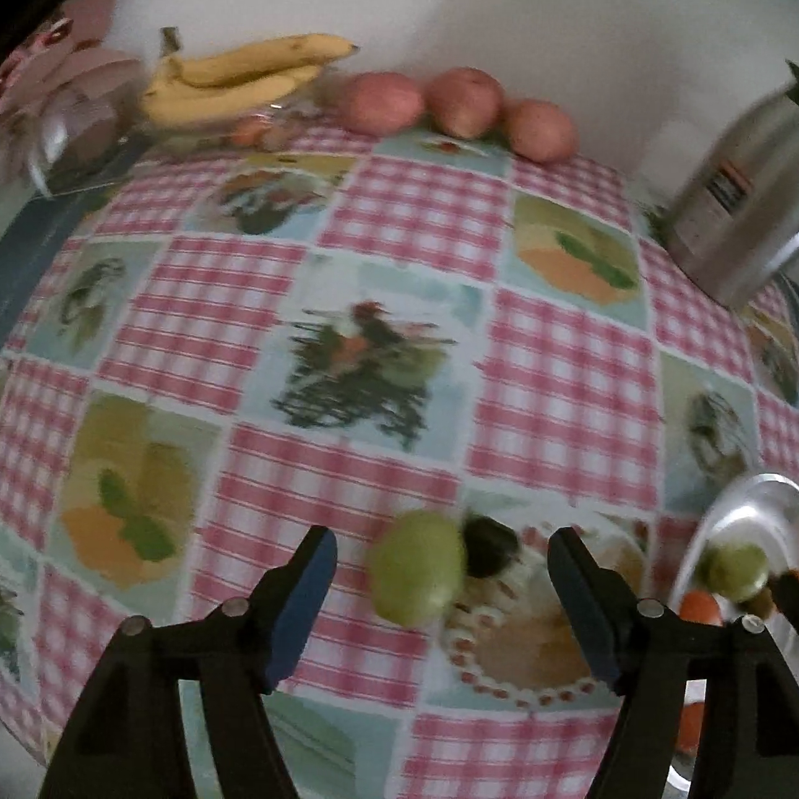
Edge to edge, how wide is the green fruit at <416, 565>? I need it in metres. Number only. 0.040
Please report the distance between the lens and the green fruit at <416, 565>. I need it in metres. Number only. 0.144
